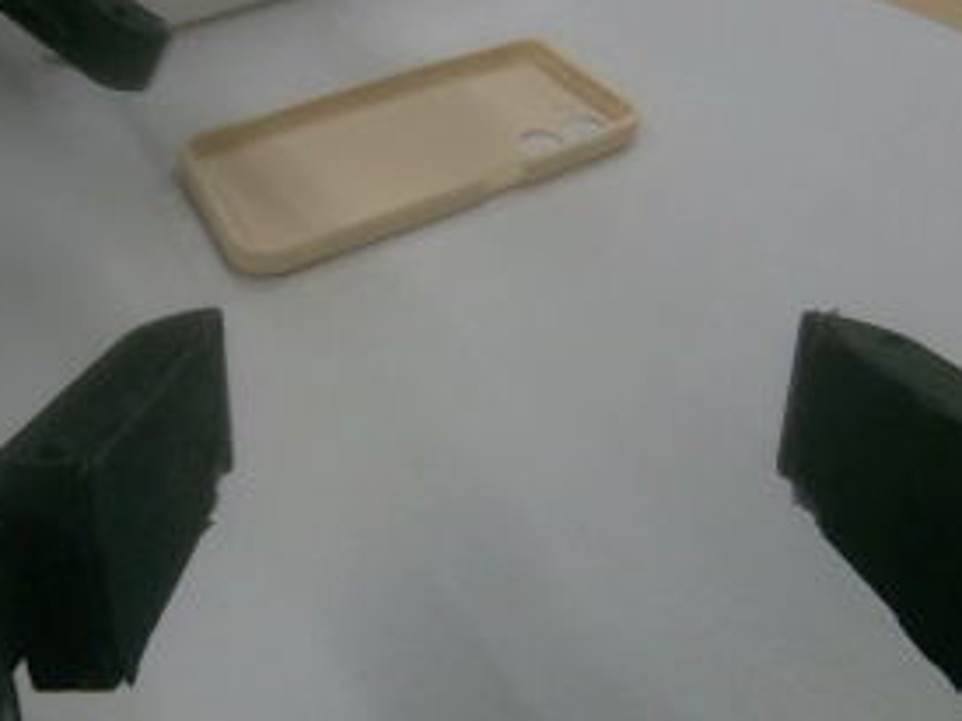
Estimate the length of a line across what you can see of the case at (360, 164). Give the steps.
Physical size ≈ 17.3 cm
Opposite edges: (200, 218), (605, 83)
Size in the image = sqrt((605 - 200)^2 + (218 - 83)^2) = 427 px
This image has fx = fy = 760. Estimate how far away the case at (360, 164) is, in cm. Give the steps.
Distance from the camera = focal length * physical size / size in the image = 760 * 17.3 / 427 = 30.8 cm
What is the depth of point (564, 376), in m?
0.220
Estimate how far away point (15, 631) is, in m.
0.069
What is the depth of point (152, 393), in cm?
7.7
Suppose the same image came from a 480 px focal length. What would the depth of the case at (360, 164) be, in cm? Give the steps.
Distance from the camera = focal length * physical size / size in the image = 480 * 17.3 / 427 = 19.4 cm
